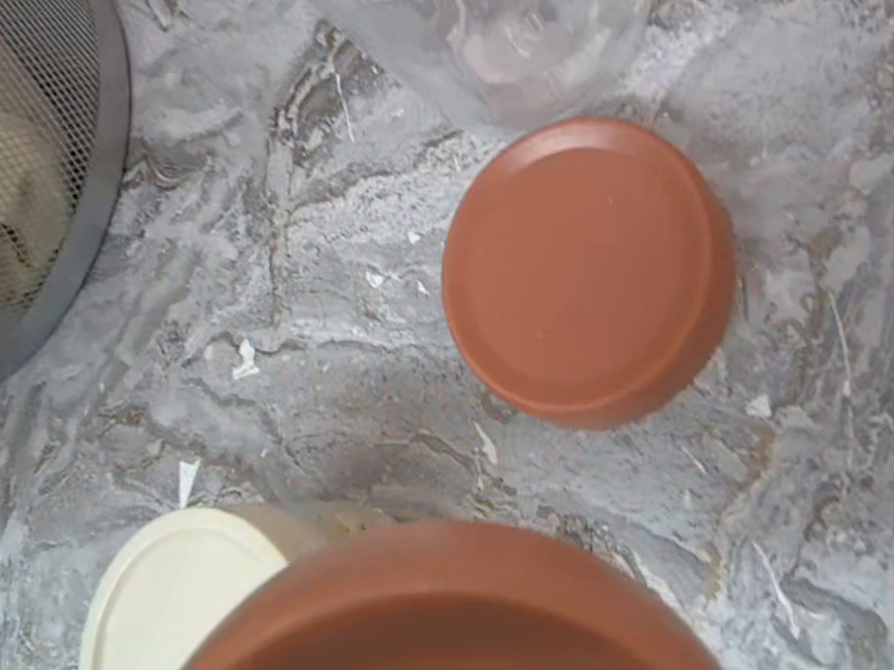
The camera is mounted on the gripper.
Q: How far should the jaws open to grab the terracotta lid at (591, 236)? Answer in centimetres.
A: 8.1
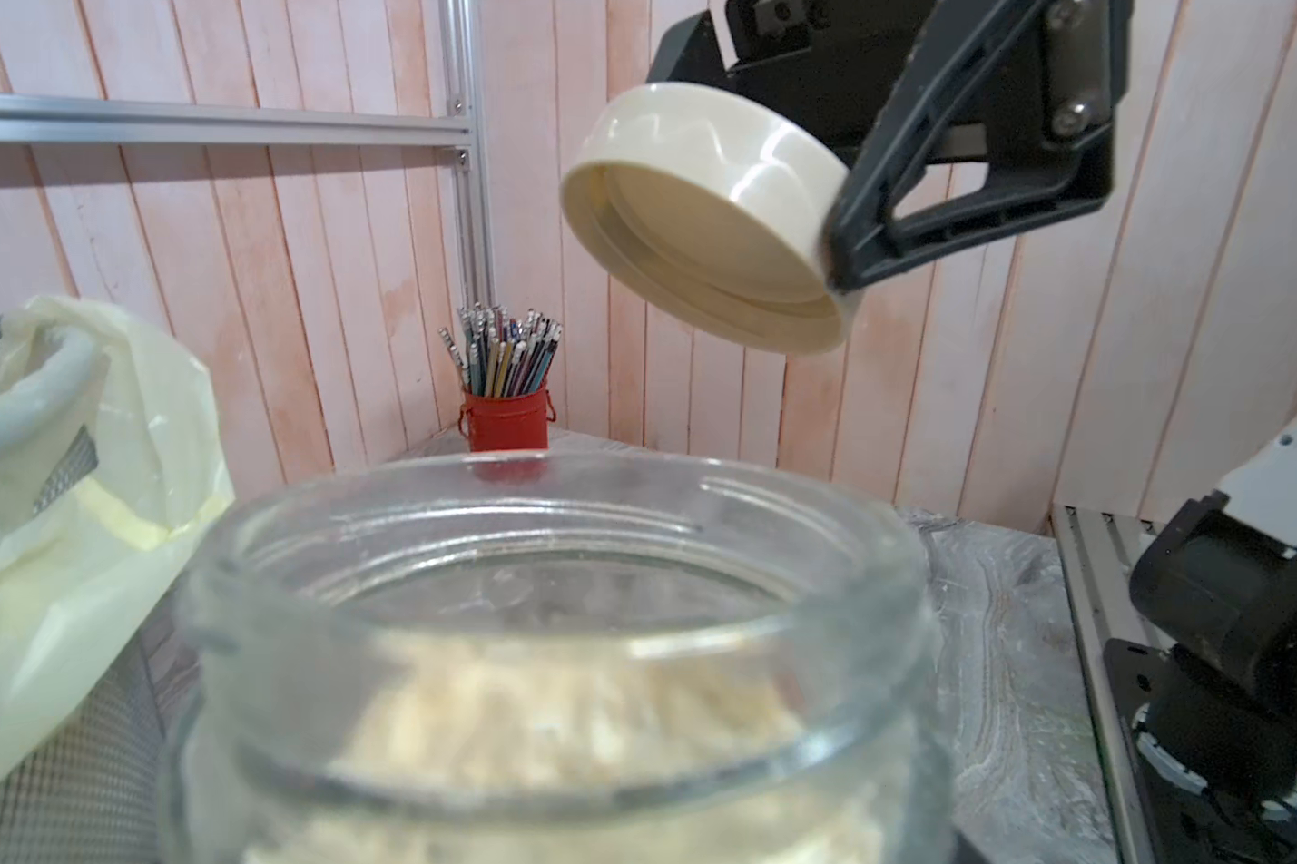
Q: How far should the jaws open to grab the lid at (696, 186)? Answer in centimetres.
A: 6.4
